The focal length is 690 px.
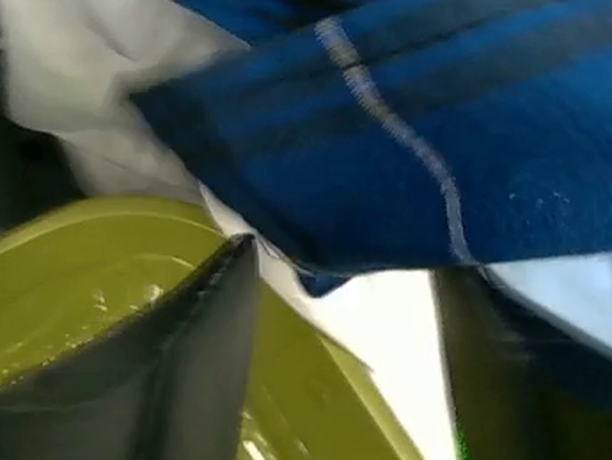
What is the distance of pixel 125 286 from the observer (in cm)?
32.2

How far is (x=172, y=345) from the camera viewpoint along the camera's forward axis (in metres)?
0.091

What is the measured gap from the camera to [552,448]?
0.225ft

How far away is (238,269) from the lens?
0.427ft

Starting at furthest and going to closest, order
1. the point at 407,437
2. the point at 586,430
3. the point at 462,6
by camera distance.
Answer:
the point at 407,437 > the point at 462,6 > the point at 586,430

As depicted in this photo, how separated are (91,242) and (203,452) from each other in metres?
0.192

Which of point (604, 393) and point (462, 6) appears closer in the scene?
point (604, 393)

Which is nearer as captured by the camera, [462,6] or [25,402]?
[25,402]

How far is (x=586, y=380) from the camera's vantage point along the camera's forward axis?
0.246 ft

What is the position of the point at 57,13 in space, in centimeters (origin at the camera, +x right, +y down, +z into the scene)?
(-5.4, -4.8, 15.1)

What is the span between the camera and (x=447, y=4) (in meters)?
0.107

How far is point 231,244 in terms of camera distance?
0.472 feet

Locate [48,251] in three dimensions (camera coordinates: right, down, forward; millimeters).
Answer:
(-97, 7, 272)

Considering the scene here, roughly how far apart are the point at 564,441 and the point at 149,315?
61 millimetres

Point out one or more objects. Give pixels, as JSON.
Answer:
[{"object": "dark blue windowpane-check shirt", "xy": [499, 93]}]

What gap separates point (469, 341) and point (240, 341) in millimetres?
44

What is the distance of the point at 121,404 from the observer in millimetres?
70
